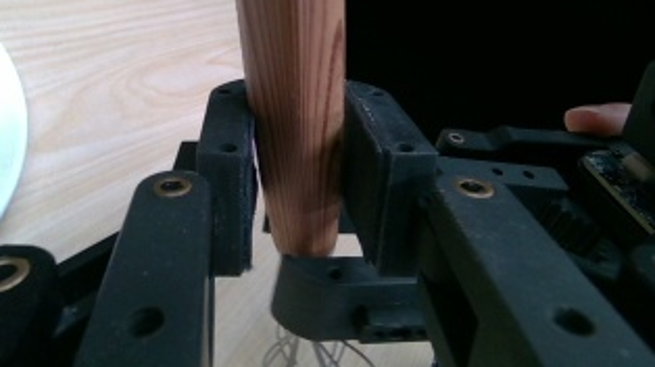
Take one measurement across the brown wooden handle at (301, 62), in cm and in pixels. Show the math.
True span ≈ 2.0 cm
Edge pixels: (244, 64), (344, 62)
Span in the image = sqrt((344 - 244)^2 + (64 - 62)^2) = 100 px
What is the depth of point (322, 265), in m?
0.105
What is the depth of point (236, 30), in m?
0.404
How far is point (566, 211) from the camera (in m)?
0.132
